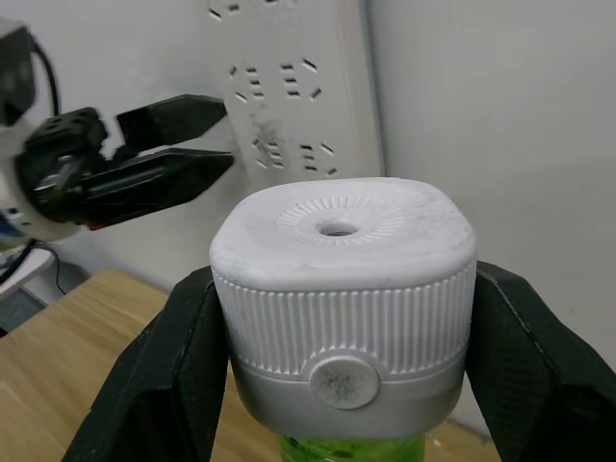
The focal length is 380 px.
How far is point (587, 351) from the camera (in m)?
0.06
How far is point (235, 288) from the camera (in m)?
0.07
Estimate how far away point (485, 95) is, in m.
0.17
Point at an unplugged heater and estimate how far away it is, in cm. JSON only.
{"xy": [341, 299], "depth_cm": 6.5}
